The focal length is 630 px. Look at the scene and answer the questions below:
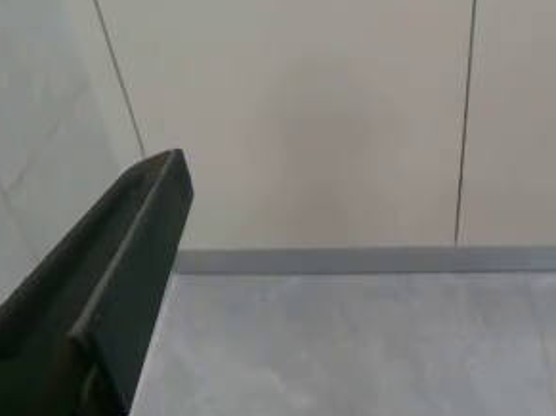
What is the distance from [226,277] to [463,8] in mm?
586

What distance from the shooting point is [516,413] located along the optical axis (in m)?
0.786

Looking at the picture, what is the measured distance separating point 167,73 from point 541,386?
0.638 metres

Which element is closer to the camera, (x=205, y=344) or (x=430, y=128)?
(x=430, y=128)

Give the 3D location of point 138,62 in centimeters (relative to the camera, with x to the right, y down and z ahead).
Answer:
(-15.8, -16.9, 74.8)

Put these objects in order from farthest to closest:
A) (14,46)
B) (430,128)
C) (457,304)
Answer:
(457,304) > (430,128) > (14,46)

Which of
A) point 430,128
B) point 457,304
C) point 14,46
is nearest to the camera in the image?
point 14,46

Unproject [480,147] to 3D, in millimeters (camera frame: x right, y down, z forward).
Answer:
(261, -77, 770)

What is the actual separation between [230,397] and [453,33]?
0.563m

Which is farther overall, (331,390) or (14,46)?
(331,390)

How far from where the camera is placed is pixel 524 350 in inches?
33.72

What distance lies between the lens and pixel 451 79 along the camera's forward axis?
0.713 m

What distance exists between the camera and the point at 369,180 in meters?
0.826

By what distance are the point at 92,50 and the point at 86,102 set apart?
0.196 feet

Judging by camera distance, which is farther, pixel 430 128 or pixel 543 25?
pixel 430 128

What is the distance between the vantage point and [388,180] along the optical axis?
32.38 inches

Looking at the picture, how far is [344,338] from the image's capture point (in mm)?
921

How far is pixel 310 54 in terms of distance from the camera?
0.714 metres

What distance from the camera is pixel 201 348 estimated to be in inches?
37.16

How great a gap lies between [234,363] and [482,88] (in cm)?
51.8

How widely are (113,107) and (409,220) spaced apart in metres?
0.416

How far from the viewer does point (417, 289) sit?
967 millimetres

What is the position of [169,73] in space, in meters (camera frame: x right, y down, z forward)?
(-0.125, -0.158, 0.753)
